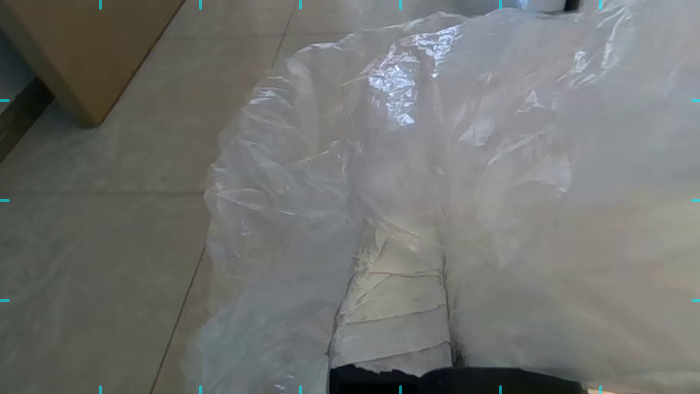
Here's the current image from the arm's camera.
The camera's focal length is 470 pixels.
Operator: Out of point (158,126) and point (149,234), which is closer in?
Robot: point (149,234)
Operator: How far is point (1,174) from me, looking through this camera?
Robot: 1.169 m
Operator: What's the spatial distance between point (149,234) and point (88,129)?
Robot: 0.439 m
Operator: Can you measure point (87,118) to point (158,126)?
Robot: 0.178 m
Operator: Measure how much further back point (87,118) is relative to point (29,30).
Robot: 0.191 m
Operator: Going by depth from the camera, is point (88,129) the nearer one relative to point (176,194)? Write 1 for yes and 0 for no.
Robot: 0
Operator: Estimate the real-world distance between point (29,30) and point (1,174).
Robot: 0.363 m
